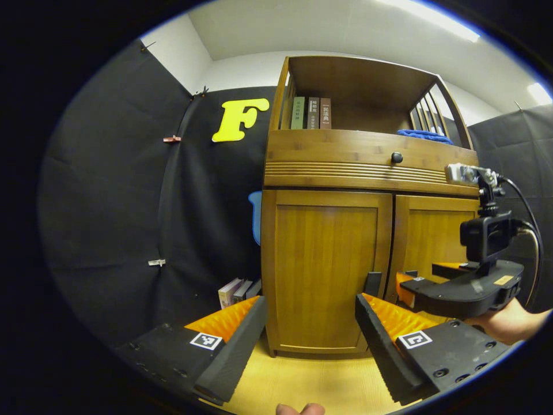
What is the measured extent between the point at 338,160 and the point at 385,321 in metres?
0.352

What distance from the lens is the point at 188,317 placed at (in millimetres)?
871

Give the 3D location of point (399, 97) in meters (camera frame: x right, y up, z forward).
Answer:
(0.539, 0.600, 0.571)

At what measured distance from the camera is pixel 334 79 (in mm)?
570

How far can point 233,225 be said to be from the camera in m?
0.881

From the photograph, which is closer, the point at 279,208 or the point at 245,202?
the point at 279,208

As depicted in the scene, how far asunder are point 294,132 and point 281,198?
0.586ft

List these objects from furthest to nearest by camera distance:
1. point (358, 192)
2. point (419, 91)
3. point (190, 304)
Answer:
point (190, 304), point (419, 91), point (358, 192)

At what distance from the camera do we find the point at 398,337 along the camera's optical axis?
0.185 ft

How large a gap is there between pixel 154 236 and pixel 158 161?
439 mm

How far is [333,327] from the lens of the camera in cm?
35.9

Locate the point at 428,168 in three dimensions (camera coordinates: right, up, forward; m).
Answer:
(0.337, 0.105, 0.304)

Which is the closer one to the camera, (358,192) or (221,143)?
(358,192)

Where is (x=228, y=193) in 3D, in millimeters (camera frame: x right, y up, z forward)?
(-239, 78, 887)

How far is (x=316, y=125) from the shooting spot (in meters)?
0.614

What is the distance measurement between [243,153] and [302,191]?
62.0 centimetres

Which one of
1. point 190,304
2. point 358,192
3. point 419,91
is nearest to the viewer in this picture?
point 358,192

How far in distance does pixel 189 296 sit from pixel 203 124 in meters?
1.131

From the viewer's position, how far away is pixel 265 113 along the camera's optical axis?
90.9cm

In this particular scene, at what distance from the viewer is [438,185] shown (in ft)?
0.963

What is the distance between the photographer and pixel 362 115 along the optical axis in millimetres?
733

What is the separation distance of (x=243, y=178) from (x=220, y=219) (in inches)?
10.02
